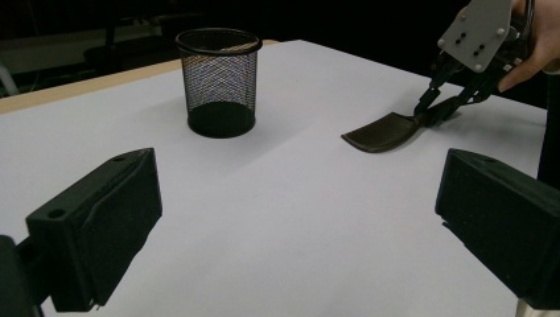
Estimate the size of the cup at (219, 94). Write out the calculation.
True span: about 12.9 cm
Endpoints: (219, 28), (219, 138)
Span in the image = 138 - 28 = 110 px
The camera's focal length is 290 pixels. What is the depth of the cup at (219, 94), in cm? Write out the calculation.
Distance from the camera = focal length * true span / span in the image = 290 * 12.9 / 110 = 34.0 cm
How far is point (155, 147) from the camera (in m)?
0.306
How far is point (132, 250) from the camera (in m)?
0.078
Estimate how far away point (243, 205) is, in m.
0.249
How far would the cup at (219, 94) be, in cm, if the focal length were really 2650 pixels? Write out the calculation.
Distance from the camera = focal length * true span / span in the image = 2650 * 12.9 / 110 = 310.8 cm
